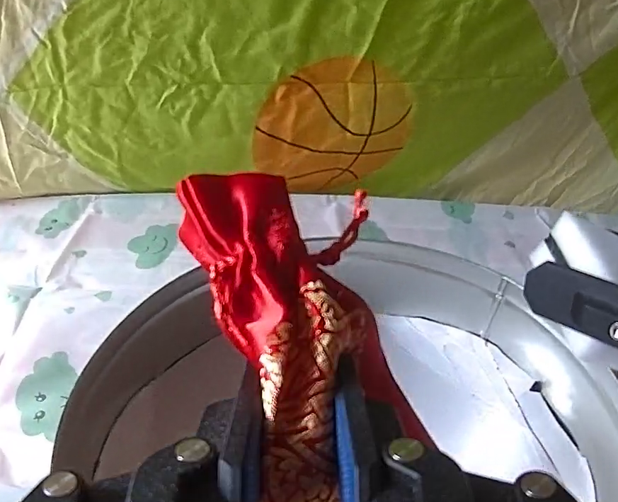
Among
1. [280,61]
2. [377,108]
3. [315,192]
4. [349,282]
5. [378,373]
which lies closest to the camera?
[378,373]

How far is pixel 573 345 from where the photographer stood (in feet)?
0.417

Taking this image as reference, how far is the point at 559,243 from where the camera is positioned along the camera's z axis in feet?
0.471

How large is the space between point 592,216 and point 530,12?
0.281m

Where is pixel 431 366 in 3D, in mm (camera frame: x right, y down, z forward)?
(79, 74, 265)

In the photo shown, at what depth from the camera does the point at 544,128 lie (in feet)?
1.369

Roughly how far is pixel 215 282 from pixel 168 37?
0.281 meters

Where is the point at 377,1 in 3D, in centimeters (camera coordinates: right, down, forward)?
(5.7, -20.3, 30.8)

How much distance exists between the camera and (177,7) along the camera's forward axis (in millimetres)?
295

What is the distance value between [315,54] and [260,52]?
0.045 m

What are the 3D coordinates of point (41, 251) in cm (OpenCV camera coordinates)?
(-24.5, 0.0, 34.2)

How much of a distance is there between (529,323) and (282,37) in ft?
0.919

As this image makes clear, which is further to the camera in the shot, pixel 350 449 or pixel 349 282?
pixel 349 282

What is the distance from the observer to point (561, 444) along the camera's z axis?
207mm

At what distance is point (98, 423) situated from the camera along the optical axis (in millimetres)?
180

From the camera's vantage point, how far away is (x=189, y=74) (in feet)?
1.092

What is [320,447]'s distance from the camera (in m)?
0.091

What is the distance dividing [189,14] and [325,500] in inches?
13.37

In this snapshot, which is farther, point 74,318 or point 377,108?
point 377,108

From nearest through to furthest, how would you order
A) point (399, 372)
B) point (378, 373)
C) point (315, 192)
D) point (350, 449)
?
point (350, 449) → point (378, 373) → point (399, 372) → point (315, 192)

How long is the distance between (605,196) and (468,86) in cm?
28.4

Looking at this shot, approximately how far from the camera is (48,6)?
270 mm
